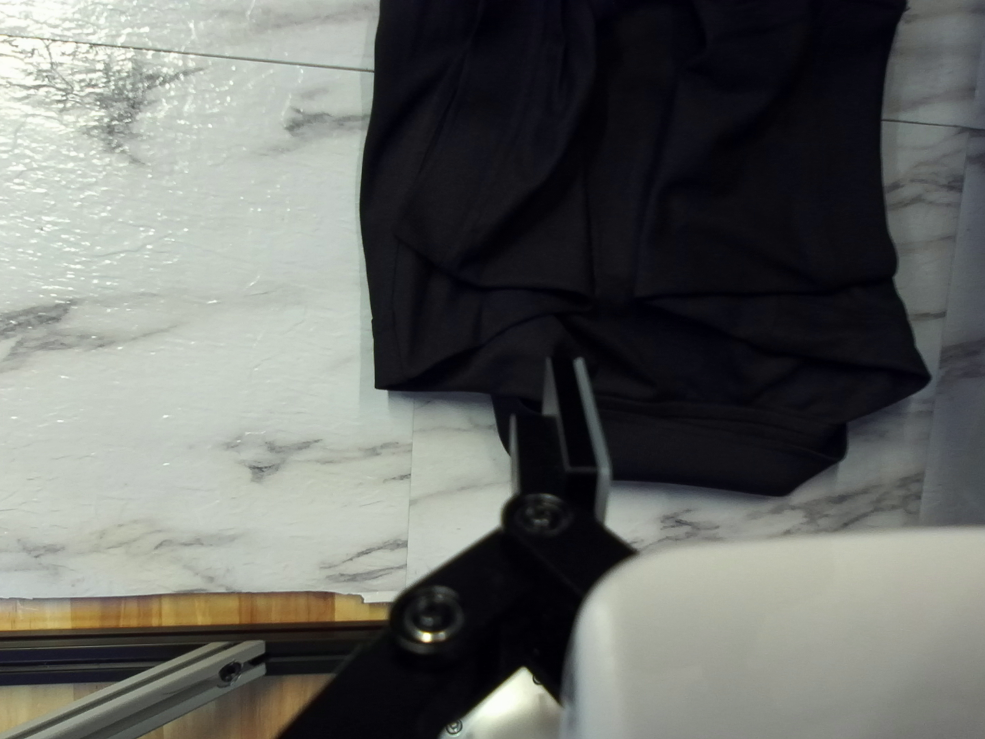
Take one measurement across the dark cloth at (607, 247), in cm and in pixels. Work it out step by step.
True size ≈ 27.8 cm
Opposite edges: (364, 247), (893, 247)
Size in pixels = 893 - 364 = 529 px
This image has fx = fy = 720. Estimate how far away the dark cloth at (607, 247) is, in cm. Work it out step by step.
Distance = focal length · true size / size in pixels = 720 · 27.8 / 529 = 37.8 cm
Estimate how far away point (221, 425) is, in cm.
37.0
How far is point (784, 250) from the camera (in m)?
0.38
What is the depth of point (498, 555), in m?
0.10
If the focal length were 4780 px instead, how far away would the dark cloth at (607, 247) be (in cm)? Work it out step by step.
Distance = focal length · true size / size in pixels = 4780 · 27.8 / 529 = 251.2 cm
